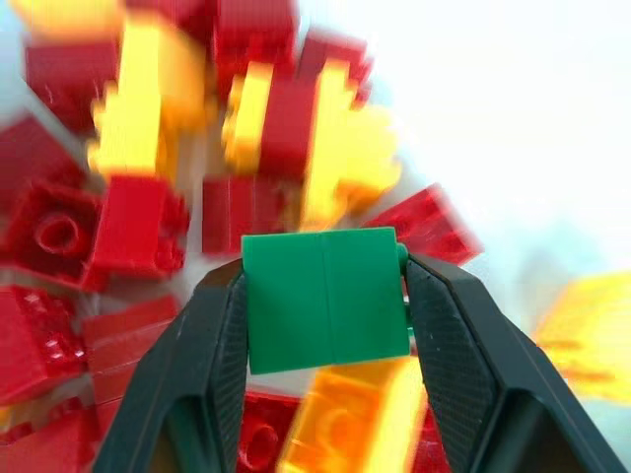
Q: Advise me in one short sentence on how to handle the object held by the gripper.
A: Keep a steady, gentle squeeze on its opposite sides so it doesn't slip out.
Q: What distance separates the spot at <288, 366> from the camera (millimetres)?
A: 89
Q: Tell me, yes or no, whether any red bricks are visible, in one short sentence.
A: Yes, there are red bricks in view.
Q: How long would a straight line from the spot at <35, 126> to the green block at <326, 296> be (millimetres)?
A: 113
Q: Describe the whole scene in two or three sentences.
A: A dark two-fingered gripper holds a green block up close to the camera. Below it, many red and yellow toy building bricks are piled on a pale surface, mostly toward the left. The right side is mostly empty and out of focus, apart from a blurry yellow piece.
